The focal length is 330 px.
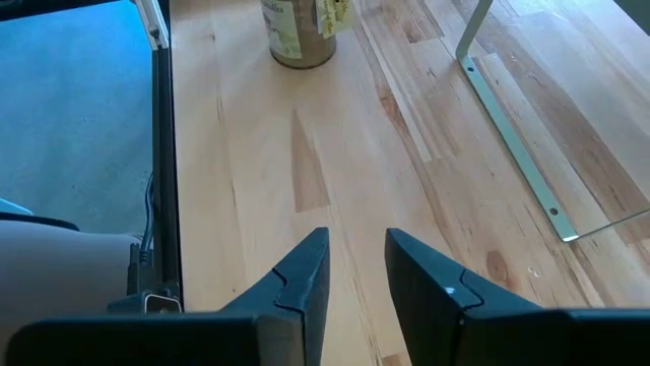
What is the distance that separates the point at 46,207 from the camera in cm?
119.8

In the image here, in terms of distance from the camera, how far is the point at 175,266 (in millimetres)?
272

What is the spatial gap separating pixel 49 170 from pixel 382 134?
1.493 metres

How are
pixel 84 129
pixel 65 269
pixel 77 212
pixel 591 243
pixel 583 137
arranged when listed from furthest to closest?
pixel 84 129, pixel 77 212, pixel 65 269, pixel 583 137, pixel 591 243

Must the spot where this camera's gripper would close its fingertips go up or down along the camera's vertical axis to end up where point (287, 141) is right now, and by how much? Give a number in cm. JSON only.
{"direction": "up", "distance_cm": 5.9}

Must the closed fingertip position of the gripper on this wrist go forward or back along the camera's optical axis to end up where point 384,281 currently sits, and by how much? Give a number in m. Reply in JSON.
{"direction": "forward", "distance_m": 0.155}

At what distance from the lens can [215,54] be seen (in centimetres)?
38.3

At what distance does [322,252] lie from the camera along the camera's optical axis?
85 millimetres

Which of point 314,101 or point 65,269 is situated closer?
point 314,101

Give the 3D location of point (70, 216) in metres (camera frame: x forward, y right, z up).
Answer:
(1.184, -0.950, -0.119)

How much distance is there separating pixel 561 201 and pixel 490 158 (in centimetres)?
7.0

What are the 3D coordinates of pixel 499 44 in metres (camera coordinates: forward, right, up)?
(0.379, 0.194, 0.161)

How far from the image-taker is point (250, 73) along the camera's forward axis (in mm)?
368

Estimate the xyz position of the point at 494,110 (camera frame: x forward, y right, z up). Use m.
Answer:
(0.336, 0.166, 0.075)

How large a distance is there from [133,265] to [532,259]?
0.308m

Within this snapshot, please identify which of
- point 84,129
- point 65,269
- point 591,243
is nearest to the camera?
point 591,243

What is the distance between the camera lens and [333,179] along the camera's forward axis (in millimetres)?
306

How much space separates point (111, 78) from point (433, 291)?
1.809 metres

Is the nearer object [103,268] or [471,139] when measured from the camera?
[471,139]

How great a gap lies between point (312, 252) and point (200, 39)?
0.397m

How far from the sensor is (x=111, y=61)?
1.525 meters

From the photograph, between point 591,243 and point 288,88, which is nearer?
point 591,243

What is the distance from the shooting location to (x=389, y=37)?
0.388 metres

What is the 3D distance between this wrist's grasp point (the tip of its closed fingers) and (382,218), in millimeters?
183

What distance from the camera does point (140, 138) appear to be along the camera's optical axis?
4.373ft

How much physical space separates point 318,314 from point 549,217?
0.926 ft

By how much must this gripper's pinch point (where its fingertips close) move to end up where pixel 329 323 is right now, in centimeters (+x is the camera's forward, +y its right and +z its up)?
(14.2, -1.2, -8.9)
